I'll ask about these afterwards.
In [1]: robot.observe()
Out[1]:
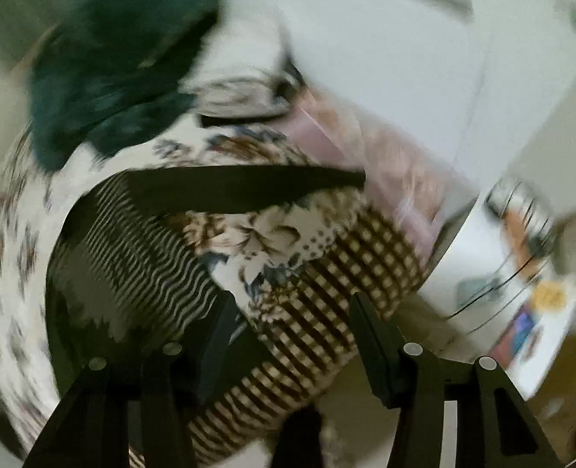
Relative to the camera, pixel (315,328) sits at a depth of 38.8 cm.
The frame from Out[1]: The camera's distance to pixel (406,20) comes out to 29.7 cm.
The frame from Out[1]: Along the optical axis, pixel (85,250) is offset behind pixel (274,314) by 8.3 cm.
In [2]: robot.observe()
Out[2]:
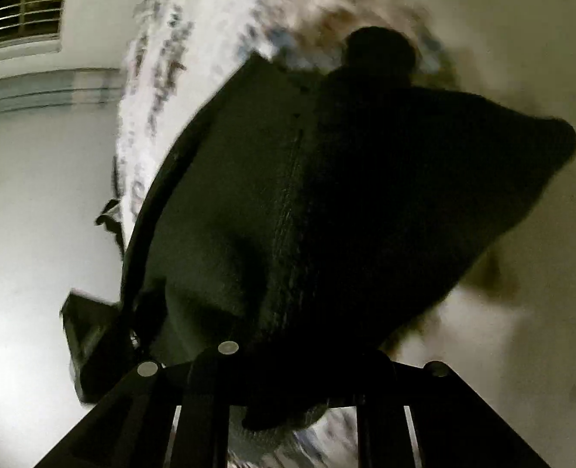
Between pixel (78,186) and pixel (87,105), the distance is 65.1 cm.
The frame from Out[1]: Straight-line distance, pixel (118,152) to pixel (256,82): 40.7 cm.
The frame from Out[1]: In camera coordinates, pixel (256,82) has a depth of 46.3 cm.
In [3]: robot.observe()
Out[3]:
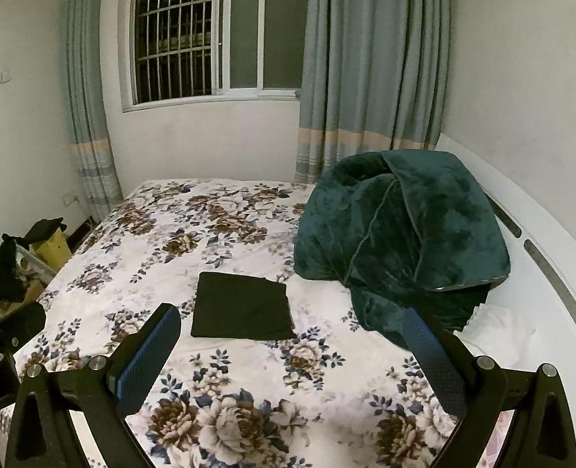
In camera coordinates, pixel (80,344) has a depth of 64.6 cm.
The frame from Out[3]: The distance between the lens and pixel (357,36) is 117.5 cm.
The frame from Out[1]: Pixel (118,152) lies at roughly 56.5 cm from the camera.
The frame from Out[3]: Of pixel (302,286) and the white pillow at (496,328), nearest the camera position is the white pillow at (496,328).
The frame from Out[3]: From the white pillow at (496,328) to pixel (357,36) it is 158.0 cm.
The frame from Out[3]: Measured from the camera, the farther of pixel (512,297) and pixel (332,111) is pixel (332,111).
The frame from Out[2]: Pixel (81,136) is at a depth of 149.7 cm.
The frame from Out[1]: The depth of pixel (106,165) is 56.0 cm.
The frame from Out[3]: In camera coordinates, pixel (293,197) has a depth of 141.7 cm.
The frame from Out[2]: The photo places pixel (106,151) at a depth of 166.1 cm.
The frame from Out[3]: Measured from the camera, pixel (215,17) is 131.8 cm away.
